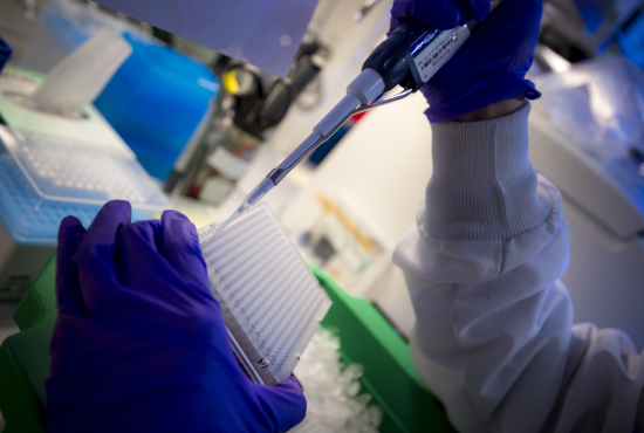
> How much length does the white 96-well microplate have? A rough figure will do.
It's 4 inches long.
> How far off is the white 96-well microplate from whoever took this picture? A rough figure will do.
11 inches.
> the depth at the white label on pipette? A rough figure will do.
11 inches from the camera.
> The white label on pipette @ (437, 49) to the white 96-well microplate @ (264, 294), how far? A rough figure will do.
Approximately 7 inches.
